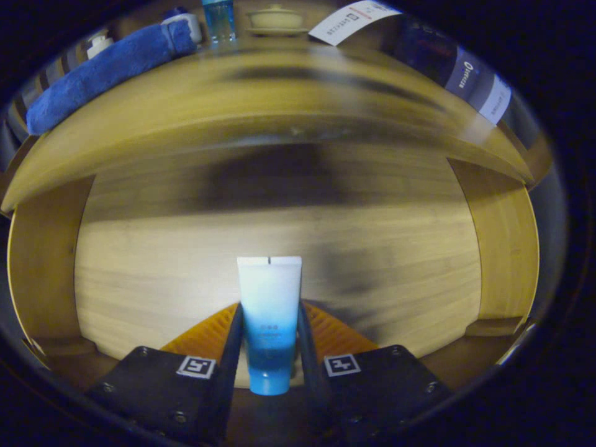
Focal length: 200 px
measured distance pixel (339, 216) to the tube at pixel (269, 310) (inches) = 4.3
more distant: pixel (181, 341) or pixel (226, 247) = pixel (226, 247)
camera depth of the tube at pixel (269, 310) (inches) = 4.6
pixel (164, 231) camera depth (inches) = 6.1
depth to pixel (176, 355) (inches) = 2.2
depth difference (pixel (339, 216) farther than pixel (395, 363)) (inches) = 4.9
